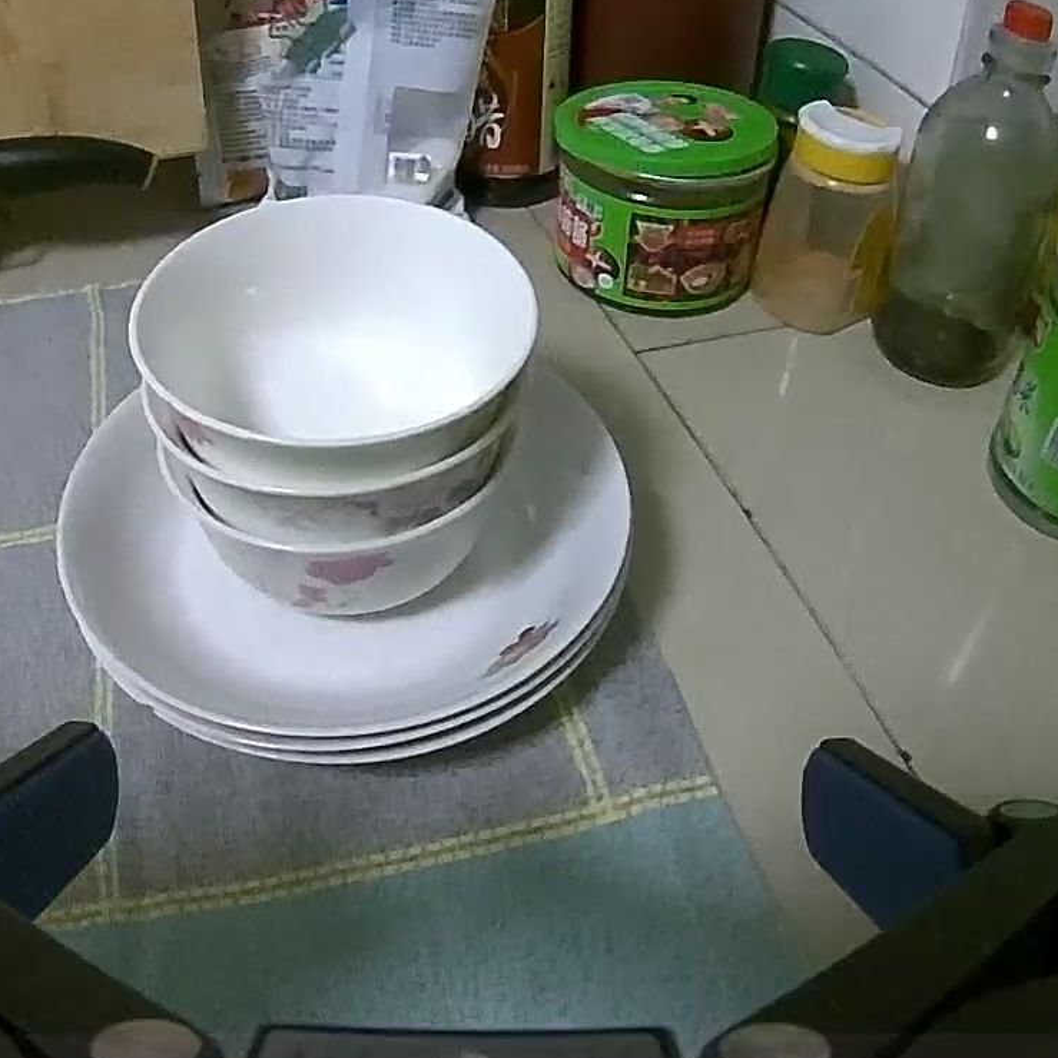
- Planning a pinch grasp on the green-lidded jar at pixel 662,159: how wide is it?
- The estimated width of the green-lidded jar at pixel 662,159 is 9.3 cm.
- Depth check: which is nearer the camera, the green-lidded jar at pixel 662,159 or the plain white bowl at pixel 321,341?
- Of the two, the green-lidded jar at pixel 662,159 and the plain white bowl at pixel 321,341, the one nearest the camera is the plain white bowl.
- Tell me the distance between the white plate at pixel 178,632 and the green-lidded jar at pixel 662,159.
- The distance of the white plate at pixel 178,632 from the green-lidded jar at pixel 662,159 is about 27.4 cm.
